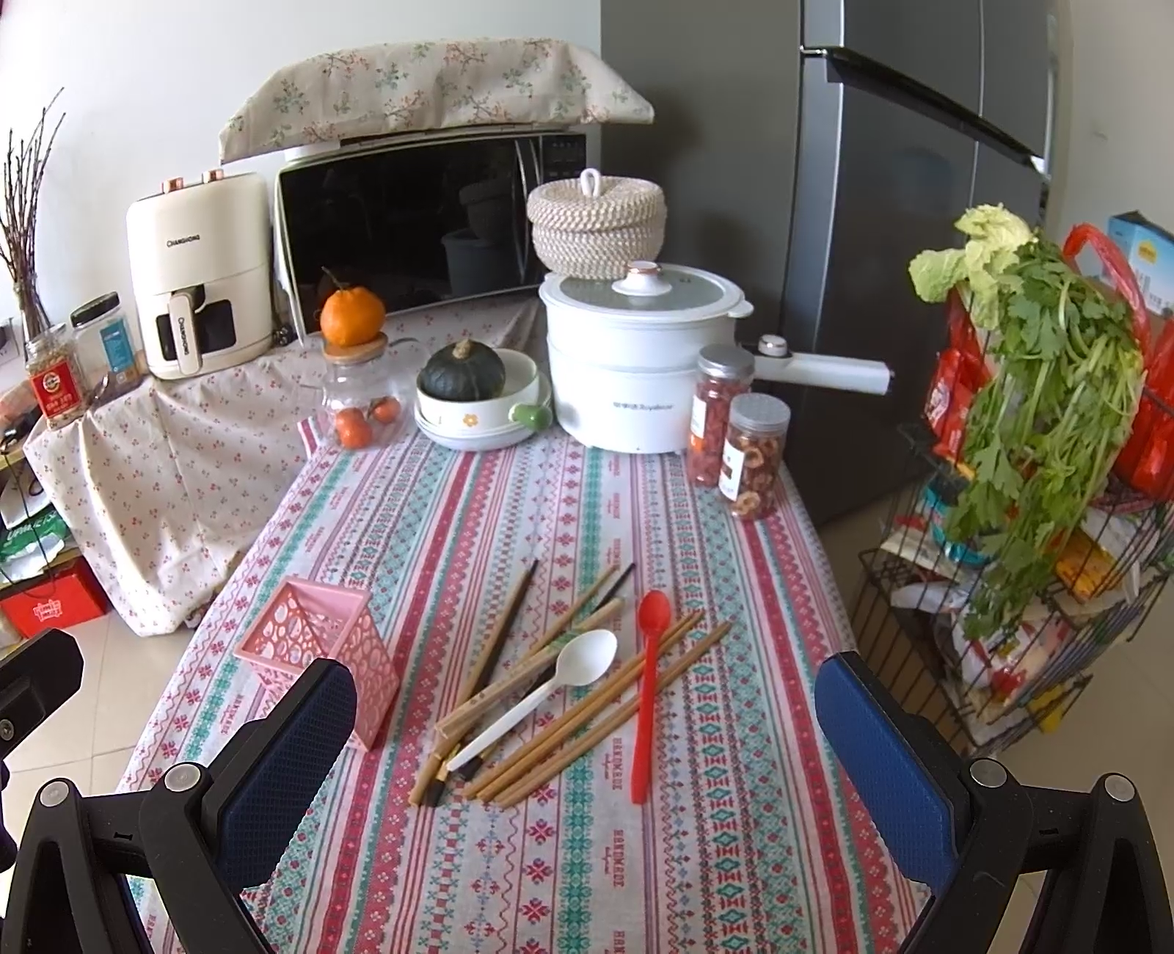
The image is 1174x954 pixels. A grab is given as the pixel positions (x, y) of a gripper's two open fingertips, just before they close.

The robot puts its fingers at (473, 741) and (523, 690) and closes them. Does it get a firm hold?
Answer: No

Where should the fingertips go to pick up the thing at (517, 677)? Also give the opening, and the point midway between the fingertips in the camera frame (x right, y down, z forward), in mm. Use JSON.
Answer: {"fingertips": [[514, 663], [553, 717]], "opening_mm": 60, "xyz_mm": [-43, 147, 388]}

